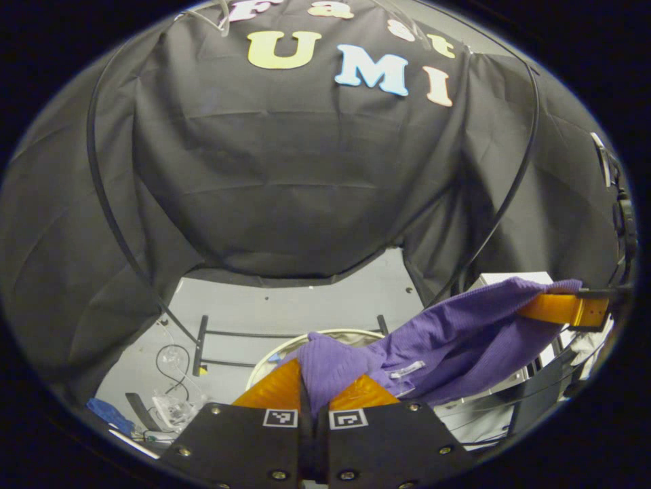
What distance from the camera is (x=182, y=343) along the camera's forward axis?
0.772 meters

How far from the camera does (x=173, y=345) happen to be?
749mm

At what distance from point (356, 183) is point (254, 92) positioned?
0.667 meters

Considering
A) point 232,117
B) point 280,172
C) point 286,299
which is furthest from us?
point 286,299

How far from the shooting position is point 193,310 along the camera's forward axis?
96.1 centimetres

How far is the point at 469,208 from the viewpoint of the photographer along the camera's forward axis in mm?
1063

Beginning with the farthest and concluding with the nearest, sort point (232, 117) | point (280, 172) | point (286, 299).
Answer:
point (286, 299)
point (280, 172)
point (232, 117)

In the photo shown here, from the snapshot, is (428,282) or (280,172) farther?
(428,282)

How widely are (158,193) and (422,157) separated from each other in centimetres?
134.2

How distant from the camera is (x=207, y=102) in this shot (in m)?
0.598

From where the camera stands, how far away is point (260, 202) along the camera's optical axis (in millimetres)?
961

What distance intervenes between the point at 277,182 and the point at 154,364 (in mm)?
1165

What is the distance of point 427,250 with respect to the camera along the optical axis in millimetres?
1337

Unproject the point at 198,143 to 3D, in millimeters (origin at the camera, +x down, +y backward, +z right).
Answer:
(-491, -707, -526)

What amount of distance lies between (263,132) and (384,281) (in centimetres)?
114.6

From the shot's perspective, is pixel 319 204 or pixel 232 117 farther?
pixel 319 204

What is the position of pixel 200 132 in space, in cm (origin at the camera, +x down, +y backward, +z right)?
(-53.9, -67.6, -50.8)

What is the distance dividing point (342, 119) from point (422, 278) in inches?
45.37

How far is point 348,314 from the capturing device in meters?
1.091

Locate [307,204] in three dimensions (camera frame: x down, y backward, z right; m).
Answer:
(-0.220, -1.018, -0.084)

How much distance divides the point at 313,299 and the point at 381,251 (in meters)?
0.592

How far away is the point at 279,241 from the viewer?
1.126 metres
